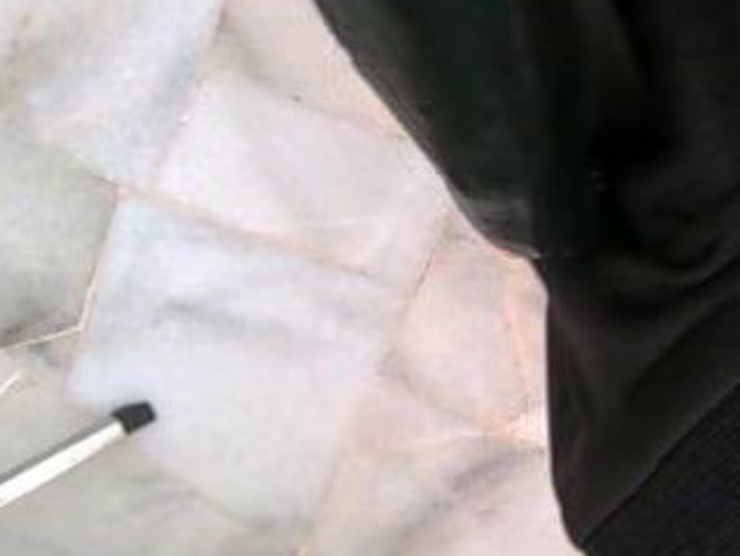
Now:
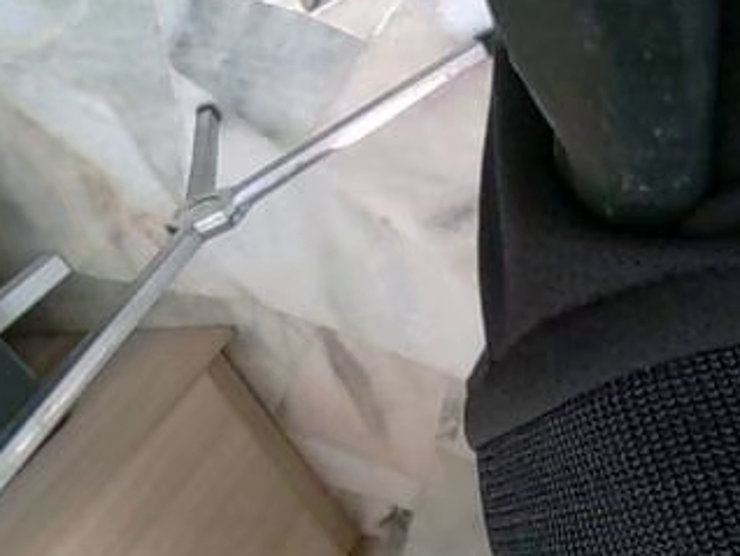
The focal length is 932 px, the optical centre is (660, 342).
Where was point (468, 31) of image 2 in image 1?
[106, 406]
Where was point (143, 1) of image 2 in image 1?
out of view
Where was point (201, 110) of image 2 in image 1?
out of view
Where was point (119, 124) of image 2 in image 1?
out of view
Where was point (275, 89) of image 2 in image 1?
out of view
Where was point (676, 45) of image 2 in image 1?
on the gripper
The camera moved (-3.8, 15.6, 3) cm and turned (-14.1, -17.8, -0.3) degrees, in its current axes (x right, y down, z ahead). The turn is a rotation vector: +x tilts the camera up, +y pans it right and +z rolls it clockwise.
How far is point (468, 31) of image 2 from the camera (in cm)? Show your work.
Same point in image 1: (106, 406)
Lens distortion: small
With the camera's turn undone = (106, 406) rotated by (14.1, 17.8, 0.3) degrees = (443, 177)
Shift in y = 177 − 31 = 146 px
Pixels from centre = 177 − 342 = -165 px
Depth = (focal length × move down − pixels from centre × move ahead) / shift = (932 × 15.6 − (-165) × 3) / 146 = (14539.2 − (-495)) / 146 = 15034.2 / 146 = 103.0 cm
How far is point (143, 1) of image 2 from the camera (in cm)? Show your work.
Same point in image 1: out of view, so can't triangulate
Estimated depth ≈ 109.5 cm
